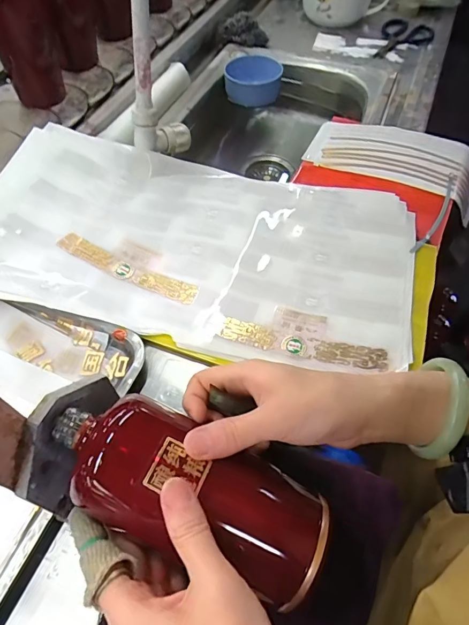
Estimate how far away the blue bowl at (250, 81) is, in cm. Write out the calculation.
Opposite edges: (224, 76), (282, 76)
Real size across the view ≈ 11.2 cm
Apparent size = 282 - 224 = 58 px
Focal length ≈ 410 px
Depth = focal length * real size / apparent size = 410 * 11.2 / 58 = 79.2 cm
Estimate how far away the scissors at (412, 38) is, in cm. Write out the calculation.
Opposite edges: (374, 54), (434, 36)
Real size across the view ≈ 13.4 cm
Apparent size = sqrt((434 - 374)^2 + (54 - 36)^2) = 63 px
Depth = focal length * real size / apparent size = 410 * 13.4 / 63 = 87.2 cm
